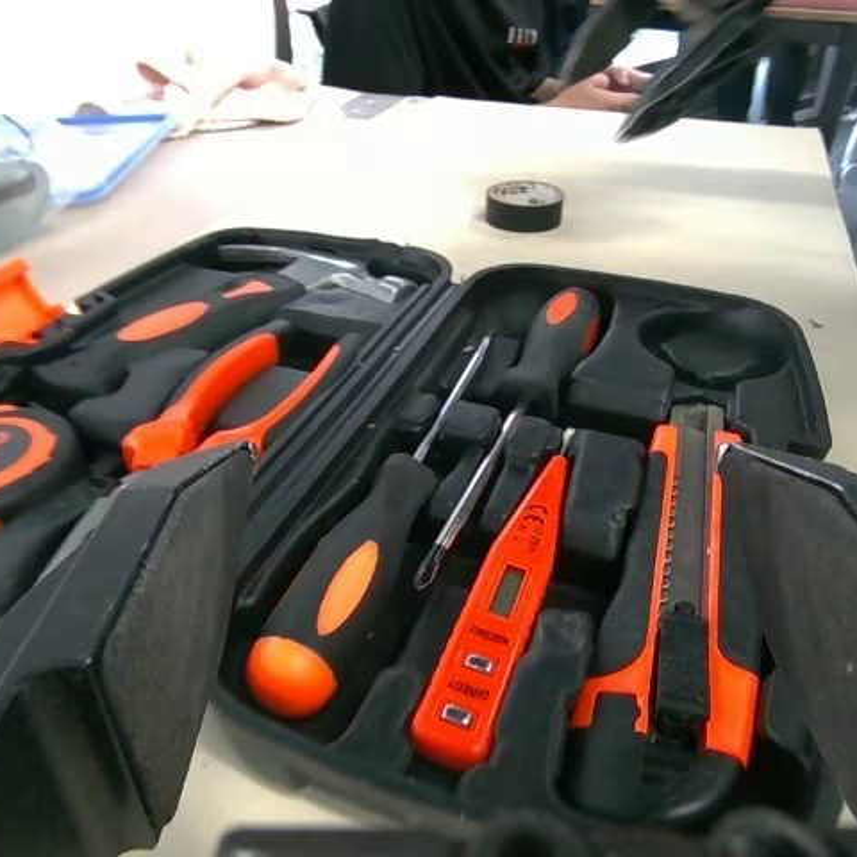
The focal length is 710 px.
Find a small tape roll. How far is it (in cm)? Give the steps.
Pixel: (522, 206)
Edges: (486, 206), (561, 206)
Size in the image = 561 − 486 = 75 px
True size ≈ 4.7 cm
Depth = focal length × true size ÷ size in the image = 710 × 4.7 ÷ 75 = 44.5 cm
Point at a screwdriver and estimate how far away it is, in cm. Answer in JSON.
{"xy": [327, 615], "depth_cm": 17.0}
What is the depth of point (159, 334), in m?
0.28
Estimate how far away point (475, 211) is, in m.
0.47
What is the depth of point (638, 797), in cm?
13.4
